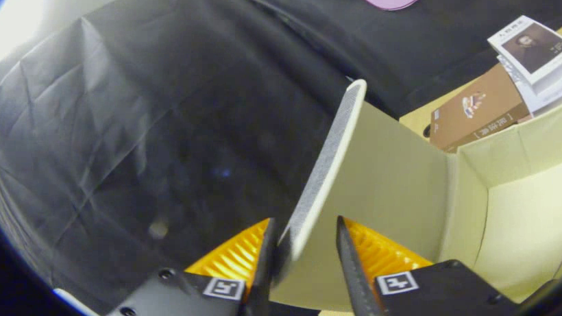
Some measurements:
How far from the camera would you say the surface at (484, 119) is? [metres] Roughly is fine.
around 0.32 m
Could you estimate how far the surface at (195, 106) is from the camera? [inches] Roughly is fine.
around 22 in
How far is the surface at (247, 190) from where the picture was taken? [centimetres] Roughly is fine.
around 55 cm
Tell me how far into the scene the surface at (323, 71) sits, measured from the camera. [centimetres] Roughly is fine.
around 79 cm
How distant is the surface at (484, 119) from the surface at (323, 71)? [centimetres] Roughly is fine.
around 62 cm
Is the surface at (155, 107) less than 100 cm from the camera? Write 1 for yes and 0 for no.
1
